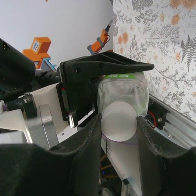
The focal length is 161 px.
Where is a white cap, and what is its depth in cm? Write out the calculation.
Position in the image: (117, 119)
Endpoints: (118, 101), (118, 141)
Apparent span = 141 − 101 = 40 px
Real span ≈ 3.7 cm
Distance from the camera = focal length × real span ÷ apparent span = 161 × 3.7 ÷ 40 = 14.9 cm
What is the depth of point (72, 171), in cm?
5.8
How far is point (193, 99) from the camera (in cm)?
35.7
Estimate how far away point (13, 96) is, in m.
0.235
